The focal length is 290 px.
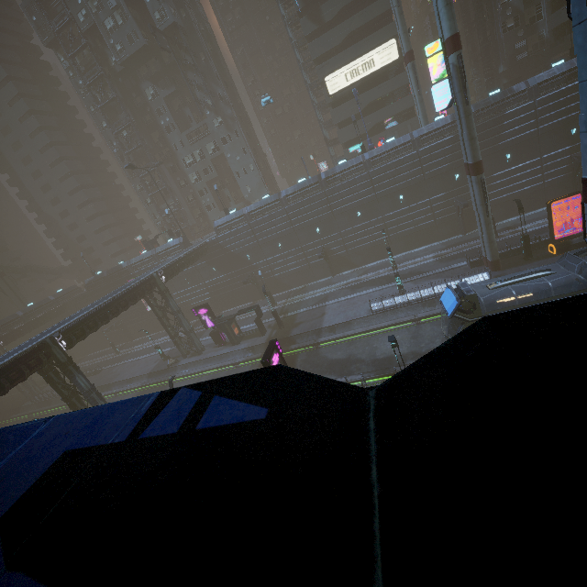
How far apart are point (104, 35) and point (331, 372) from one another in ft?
203

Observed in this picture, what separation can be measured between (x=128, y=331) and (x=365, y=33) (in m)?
63.4

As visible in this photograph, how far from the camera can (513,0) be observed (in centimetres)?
3603

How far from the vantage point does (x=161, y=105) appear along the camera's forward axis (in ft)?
171

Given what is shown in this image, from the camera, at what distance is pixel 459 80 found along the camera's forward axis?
2197cm

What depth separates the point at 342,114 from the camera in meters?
45.0

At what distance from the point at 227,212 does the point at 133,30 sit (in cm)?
3142

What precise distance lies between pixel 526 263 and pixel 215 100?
168 feet

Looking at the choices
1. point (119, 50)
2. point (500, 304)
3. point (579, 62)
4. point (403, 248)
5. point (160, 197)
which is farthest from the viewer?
point (160, 197)

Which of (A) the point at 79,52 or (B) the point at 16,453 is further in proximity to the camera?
(A) the point at 79,52

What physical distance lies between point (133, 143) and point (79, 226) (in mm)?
25684

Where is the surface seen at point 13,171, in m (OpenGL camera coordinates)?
(-61.16, 26.53, -64.06)

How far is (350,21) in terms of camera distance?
4019 centimetres

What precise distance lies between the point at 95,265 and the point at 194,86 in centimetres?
4716

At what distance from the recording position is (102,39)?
4803cm

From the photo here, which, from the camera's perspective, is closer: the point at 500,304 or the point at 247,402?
the point at 247,402

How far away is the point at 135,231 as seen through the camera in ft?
242

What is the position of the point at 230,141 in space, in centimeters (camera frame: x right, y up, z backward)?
(-1123, 2714, -5247)

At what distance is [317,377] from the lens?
1297 mm

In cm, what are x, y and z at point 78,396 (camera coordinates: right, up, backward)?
(-1905, -914, -2600)

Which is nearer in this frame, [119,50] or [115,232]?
[119,50]

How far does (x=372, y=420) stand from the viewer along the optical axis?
0.98 metres

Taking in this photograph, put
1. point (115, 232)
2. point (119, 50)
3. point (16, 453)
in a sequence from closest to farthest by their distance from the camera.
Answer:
1. point (16, 453)
2. point (119, 50)
3. point (115, 232)
